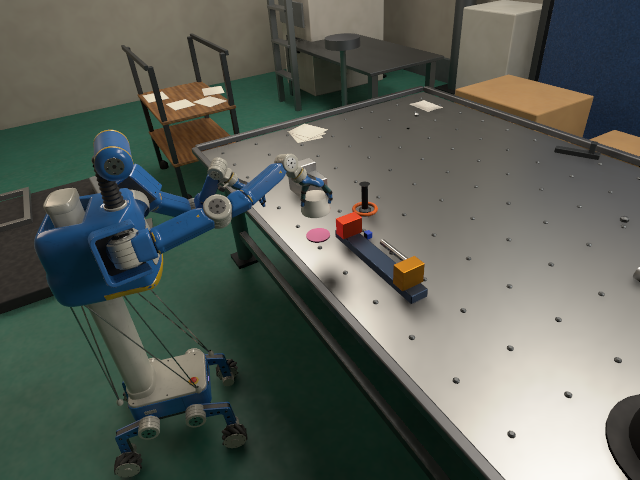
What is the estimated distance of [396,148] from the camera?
2.811 metres

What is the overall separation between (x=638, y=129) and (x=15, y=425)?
16.525ft

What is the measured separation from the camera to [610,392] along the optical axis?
52.01 inches

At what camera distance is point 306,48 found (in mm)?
5768

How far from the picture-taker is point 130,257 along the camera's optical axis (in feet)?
4.708

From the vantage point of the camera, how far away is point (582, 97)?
3.774 m

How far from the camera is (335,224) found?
2152 mm

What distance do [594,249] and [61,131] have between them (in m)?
6.352

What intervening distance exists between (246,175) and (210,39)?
5.326 meters

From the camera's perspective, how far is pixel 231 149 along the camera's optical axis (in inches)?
117.01

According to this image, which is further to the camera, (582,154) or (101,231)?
(582,154)

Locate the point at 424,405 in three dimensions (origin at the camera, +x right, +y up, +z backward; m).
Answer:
(0.296, -0.469, -1.282)

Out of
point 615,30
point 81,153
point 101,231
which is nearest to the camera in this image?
point 101,231

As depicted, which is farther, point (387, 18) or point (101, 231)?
point (387, 18)

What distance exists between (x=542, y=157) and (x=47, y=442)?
3.039 m

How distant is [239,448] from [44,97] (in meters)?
6.157

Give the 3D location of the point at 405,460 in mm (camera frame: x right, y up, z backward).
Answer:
(391, -1009, -2072)

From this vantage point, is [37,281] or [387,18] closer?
[37,281]

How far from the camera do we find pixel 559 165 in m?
2.485

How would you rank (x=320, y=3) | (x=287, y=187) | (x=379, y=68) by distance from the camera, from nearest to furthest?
(x=287, y=187) → (x=379, y=68) → (x=320, y=3)

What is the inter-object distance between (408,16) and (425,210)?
590.2 centimetres

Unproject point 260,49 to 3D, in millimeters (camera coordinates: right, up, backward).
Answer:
(-985, 3154, -7493)

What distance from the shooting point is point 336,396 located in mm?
2376
